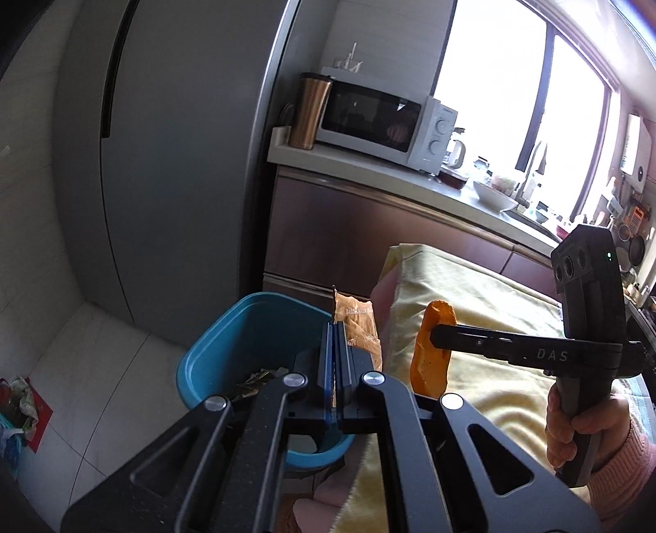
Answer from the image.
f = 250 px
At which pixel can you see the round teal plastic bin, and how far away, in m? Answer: (246,336), 0.330 m
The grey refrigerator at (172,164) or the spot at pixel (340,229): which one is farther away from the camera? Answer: the spot at pixel (340,229)
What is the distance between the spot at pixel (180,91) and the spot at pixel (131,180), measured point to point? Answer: about 0.280 m
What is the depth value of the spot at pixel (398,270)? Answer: about 0.474 m
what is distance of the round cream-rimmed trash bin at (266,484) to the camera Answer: No round cream-rimmed trash bin in view, so I can't say.
